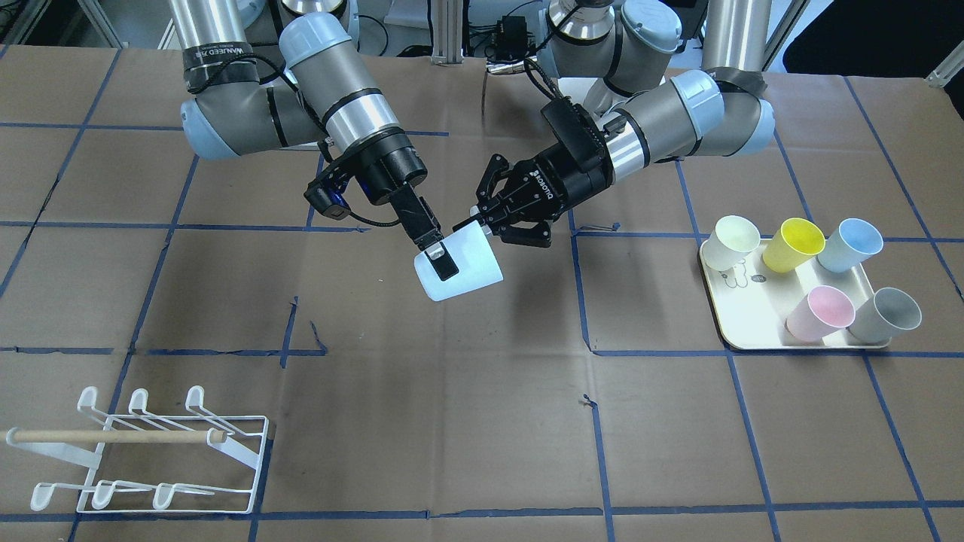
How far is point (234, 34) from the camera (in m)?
0.622
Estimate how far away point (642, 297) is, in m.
0.926
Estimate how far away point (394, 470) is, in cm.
76.3
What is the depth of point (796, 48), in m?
2.323
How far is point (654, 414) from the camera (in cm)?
82.2
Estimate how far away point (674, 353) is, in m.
0.871
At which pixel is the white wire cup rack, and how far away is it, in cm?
(116, 497), 71.6 cm
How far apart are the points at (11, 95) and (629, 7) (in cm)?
125.5
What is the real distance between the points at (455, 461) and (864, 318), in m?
0.706
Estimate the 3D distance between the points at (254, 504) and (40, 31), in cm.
270.3
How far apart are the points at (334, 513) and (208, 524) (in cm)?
16.8
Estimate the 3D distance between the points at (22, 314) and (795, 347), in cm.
127.7
